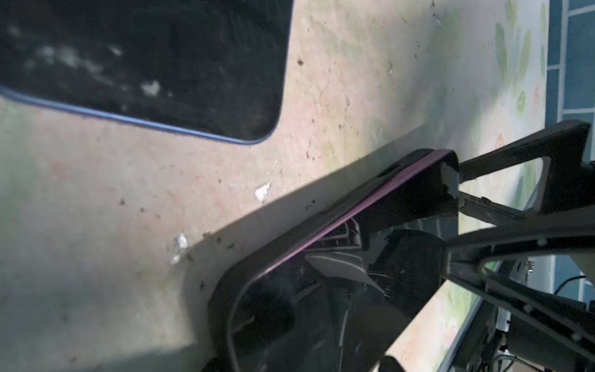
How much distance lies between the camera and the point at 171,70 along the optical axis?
6.9 centimetres

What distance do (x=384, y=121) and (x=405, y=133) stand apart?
0.020 metres

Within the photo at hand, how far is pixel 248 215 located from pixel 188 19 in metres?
0.050

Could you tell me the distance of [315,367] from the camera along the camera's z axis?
0.331 feet

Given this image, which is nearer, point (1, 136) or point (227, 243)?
point (1, 136)

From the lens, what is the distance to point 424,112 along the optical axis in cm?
16.7

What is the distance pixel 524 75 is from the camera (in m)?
0.298

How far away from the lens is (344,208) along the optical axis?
4.30 inches

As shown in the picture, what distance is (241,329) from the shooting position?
0.267 ft

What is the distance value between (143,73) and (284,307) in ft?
0.221

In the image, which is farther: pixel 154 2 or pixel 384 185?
pixel 384 185

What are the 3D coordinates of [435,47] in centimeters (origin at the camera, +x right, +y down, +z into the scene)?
(7.5, -7.0, 16.9)

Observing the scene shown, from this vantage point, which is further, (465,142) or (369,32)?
(465,142)

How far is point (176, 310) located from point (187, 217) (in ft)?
0.075

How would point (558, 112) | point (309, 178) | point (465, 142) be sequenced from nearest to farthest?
point (309, 178), point (465, 142), point (558, 112)

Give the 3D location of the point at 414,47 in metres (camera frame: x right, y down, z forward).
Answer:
(0.058, -0.064, 0.154)

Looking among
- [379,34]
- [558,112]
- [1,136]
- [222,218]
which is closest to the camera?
[1,136]

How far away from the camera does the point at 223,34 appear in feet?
0.252

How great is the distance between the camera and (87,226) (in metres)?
0.066

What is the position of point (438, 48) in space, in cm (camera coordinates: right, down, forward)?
(7.8, -7.0, 17.1)

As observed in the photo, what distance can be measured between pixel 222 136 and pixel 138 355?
0.054 meters

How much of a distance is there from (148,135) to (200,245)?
3.0 cm

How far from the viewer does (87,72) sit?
0.195 feet
